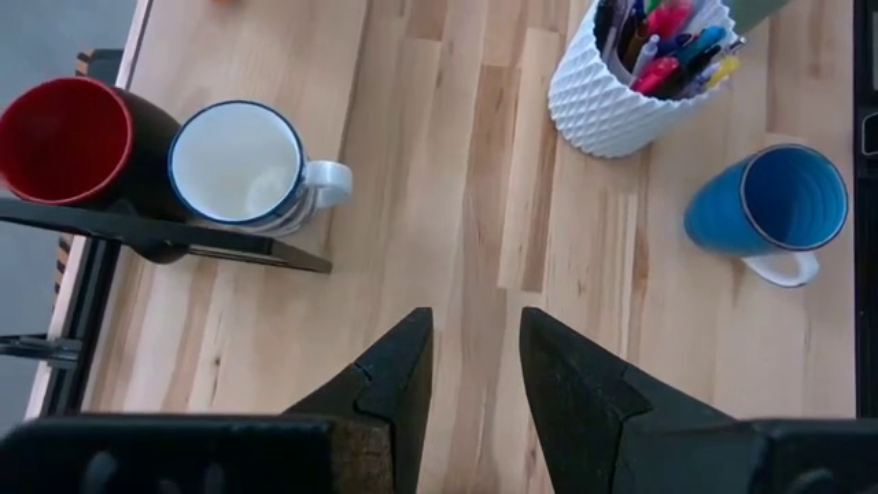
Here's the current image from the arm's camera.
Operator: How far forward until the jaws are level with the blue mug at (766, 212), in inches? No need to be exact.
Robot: 12in
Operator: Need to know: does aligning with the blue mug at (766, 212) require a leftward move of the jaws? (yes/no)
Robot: no
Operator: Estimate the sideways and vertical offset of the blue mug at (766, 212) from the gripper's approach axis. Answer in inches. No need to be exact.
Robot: 12in to the right and 2in down
